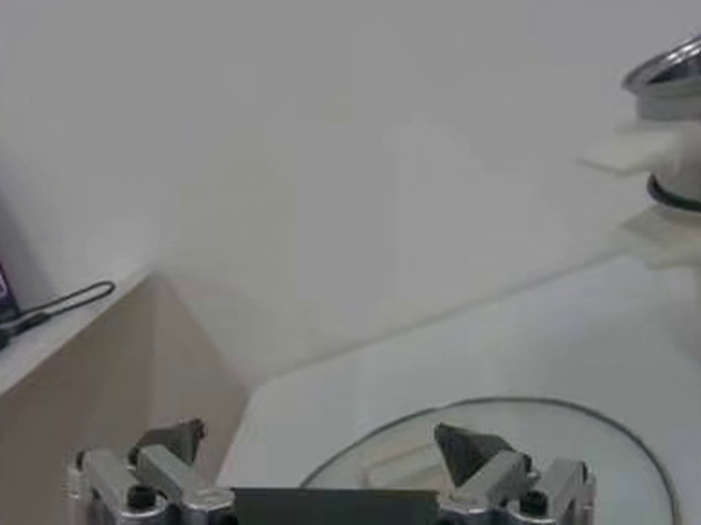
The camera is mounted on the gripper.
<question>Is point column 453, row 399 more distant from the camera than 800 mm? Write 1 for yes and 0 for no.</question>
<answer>0</answer>
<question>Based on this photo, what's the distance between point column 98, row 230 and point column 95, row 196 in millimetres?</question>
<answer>44 mm.</answer>
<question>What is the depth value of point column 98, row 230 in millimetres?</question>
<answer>742 mm.</answer>
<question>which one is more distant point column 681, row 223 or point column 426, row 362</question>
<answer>Point column 426, row 362.</answer>
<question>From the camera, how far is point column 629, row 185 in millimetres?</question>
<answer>690 mm.</answer>
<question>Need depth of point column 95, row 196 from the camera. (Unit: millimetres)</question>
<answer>730 mm.</answer>
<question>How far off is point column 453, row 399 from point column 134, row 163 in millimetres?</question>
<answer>465 mm.</answer>
